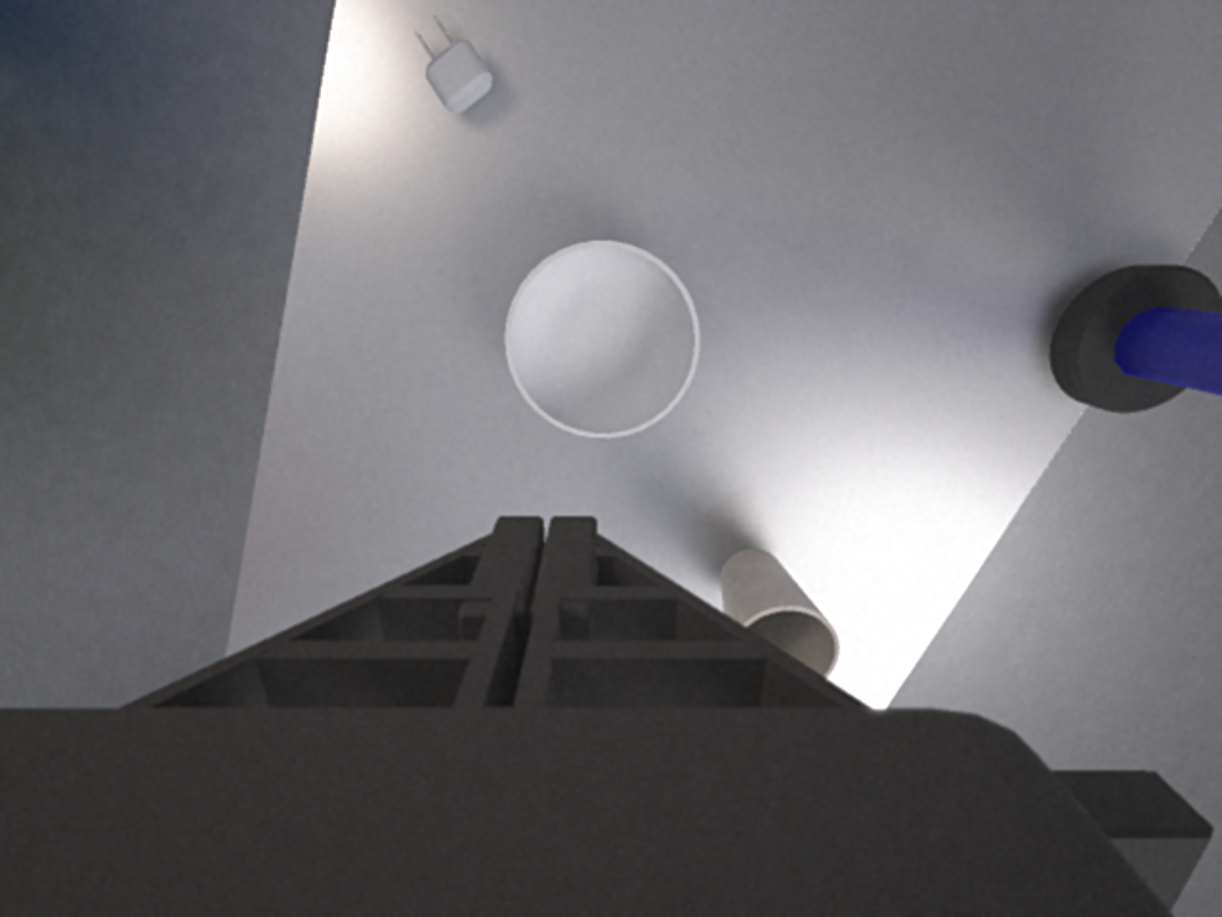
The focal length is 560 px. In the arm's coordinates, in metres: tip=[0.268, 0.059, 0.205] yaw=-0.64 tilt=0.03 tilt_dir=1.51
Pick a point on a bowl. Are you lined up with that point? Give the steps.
Bowl: pixel (602, 339)
Where the gripper would land: (598, 339)
Error right in the image ≈ 0.003 m
Error up in the image ≈ 0.000 m
Image right, in the arm's axes = (cos(yaw), sin(yaw)) = (cos(-0.64), sin(-0.64)) = (0.802, -0.597)
Image up, in the arm's axes = (-sin(yaw), cos(yaw)) = (0.597, 0.802)
Move = error right · image right + error up · image up = 0.003 · (0.802, -0.597) + 0.000 · (0.597, 0.802) = (0.002, -0.002) m
Target = tip + move = (0.268, 0.059) + (0.002, -0.002) = (0.270, 0.057) m
Length of the move = √(0.002² + (-0.002)²) = 0.003 m
Lined up (within 0.02 m)? 0.003 < 0.02, so yes
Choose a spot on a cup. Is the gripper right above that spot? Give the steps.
Cup: pixel (770, 591)
Where the gripper would land: (598, 339)
Error right in the image ≈ 0.107 m
Error up in the image ≈ -0.146 m
Image right, in the arm's axes = (cos(yaw), sin(yaw)) = (cos(-0.64), sin(-0.64)) = (0.802, -0.597)
Image up, in the arm's axes = (-sin(yaw), cos(yaw)) = (0.597, 0.802)
Move = error right · image right + error up · image up = 0.107 · (0.802, -0.597) + (-0.146) · (0.597, 0.802) = (-0.001, -0.181) m
Target = tip + move = (0.268, 0.059) + (-0.001, -0.181) = (0.267, -0.122) m
Length of the move = √((-0.001)² + (-0.181)²) = 0.181 m
Lined up (within 0.02 m)? 0.181 ≥ 0.02, so no
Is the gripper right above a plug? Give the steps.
Plug: pixel (457, 73)
Where the gripper would land: (598, 339)
Error right in the image ≈ -0.073 m
Error up in the image ≈ 0.140 m
Image right, in the arm's axes = (cos(yaw), sin(yaw)) = (cos(-0.64), sin(-0.64)) = (0.802, -0.597)
Image up, in the arm's axes = (-sin(yaw), cos(yaw)) = (0.597, 0.802)
Move = error right · image right + error up · image up = -0.073 · (0.802, -0.597) + 0.140 · (0.597, 0.802) = (0.025, 0.156) m
Target = tip + move = (0.268, 0.059) + (0.025, 0.156) = (0.293, 0.215) m
Length of the move = √(0.025² + 0.156²) = 0.158 m
Lined up (within 0.02 m)? 0.158 ≥ 0.02, so no
